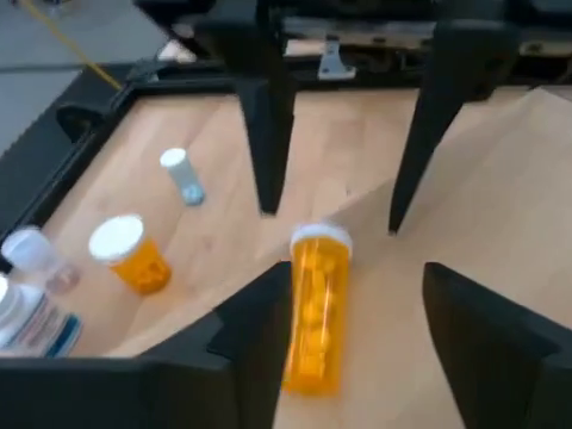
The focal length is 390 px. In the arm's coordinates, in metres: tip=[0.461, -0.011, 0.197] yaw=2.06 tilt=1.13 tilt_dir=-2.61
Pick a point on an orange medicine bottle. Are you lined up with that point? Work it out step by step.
Orange medicine bottle: pixel (321, 242)
Going straight down, the gripper lands at: (362, 361)
Gap right in the image: about -0.013 m
Gap up in the image: about 0.041 m
Image right, in the arm's axes = (cos(yaw), sin(yaw)) = (cos(2.06), sin(2.06)) = (-0.470, 0.883)
Image up, in the arm's axes = (-sin(yaw), cos(yaw)) = (-0.883, -0.470)
Move = gap right * image right + gap up * image up = -0.013 * (-0.470, 0.883) + 0.041 * (-0.883, -0.470) = (-0.030, -0.031) m
New position = tip + move = (0.461, -0.011) + (-0.030, -0.031) = (0.431, -0.042) m
Length of the move = sqrt((-0.030)^2 + (-0.031)^2) = 0.043 m
Lined up (within 0.02 m)? 0.043 >= 0.02, so no
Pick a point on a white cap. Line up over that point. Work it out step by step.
White cap: pixel (117, 236)
Going straight down, the gripper lands at: (362, 361)
Gap right in the image: about -0.190 m
Gap up in the image: about 0.145 m
Image right, in the arm's axes = (cos(yaw), sin(yaw)) = (cos(2.06), sin(2.06)) = (-0.470, 0.883)
Image up, in the arm's axes = (-sin(yaw), cos(yaw)) = (-0.883, -0.470)
Move = gap right * image right + gap up * image up = -0.190 * (-0.470, 0.883) + 0.145 * (-0.883, -0.470) = (-0.039, -0.236) m
New position = tip + move = (0.461, -0.011) + (-0.039, -0.236) = (0.422, -0.247) m
Length of the move = sqrt((-0.039)^2 + (-0.236)^2) = 0.239 m
Lined up already (within 0.02 m)? 0.239 >= 0.02, so no
